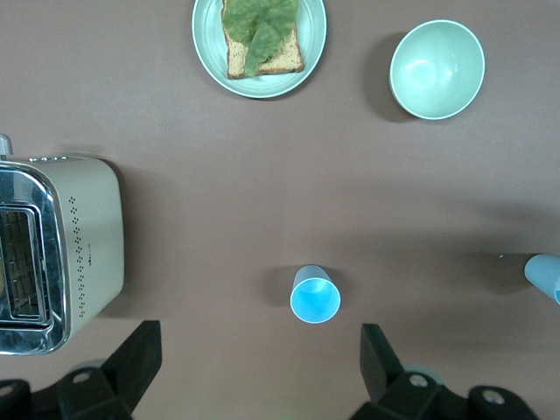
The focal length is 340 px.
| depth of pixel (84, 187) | 18.1 in |
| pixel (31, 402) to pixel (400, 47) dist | 21.3 in |
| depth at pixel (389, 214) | 22.8 in |
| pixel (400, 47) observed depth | 19.0 in |
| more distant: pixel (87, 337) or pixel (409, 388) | pixel (87, 337) |
